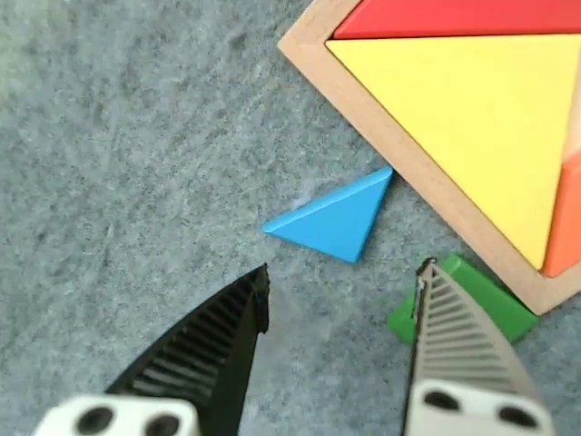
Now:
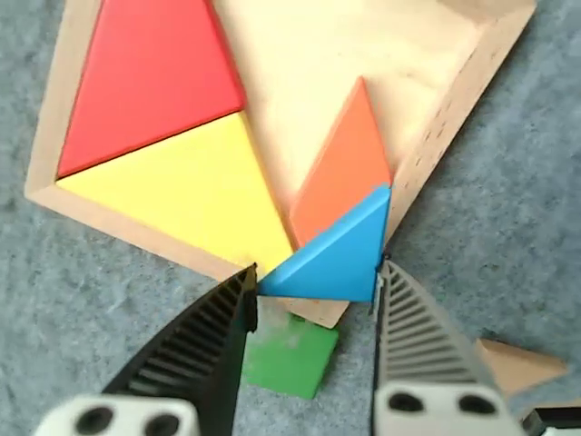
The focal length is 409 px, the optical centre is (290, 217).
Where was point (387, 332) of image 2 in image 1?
on the gripper
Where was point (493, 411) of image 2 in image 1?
on the gripper
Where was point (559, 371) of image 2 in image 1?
out of view
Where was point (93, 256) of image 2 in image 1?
[298, 137]
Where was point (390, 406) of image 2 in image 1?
on the gripper
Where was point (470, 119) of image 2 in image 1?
out of view
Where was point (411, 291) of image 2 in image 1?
on the gripper
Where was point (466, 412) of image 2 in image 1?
on the gripper
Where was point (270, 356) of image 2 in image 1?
hidden
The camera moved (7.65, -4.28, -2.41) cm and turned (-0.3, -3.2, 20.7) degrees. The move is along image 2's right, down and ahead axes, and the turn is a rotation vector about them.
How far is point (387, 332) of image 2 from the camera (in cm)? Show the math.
Same point in image 1: it moves with the camera, so can't triangulate
Depth by eye ~ 9.5 cm
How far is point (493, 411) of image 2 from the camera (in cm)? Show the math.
Same point in image 1: it moves with the camera, so can't triangulate
Depth by eye ~ 7.2 cm
